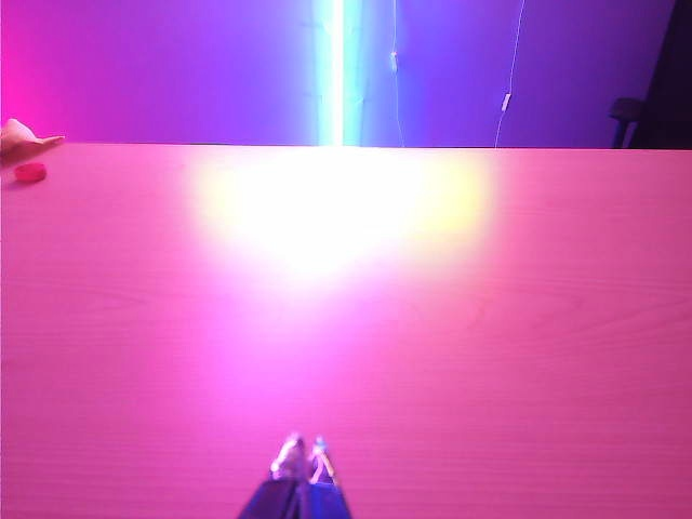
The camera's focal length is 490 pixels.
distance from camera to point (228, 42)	168.2 cm
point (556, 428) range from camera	28.2 cm
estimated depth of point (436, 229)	49.0 cm
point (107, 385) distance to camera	30.8 cm
